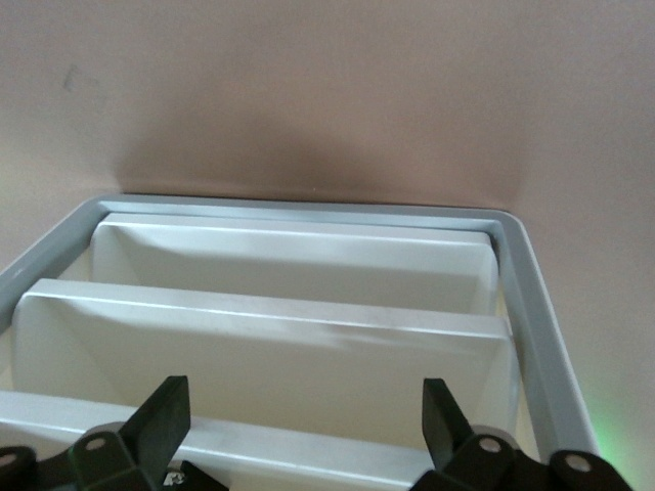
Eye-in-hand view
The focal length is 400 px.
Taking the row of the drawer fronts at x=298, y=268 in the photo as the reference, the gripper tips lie below it.
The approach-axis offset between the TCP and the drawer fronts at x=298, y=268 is 11.0 cm.
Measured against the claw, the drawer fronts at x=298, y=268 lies left.
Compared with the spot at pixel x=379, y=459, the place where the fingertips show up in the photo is higher.
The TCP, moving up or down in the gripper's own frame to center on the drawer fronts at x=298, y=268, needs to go 4.0 cm up.
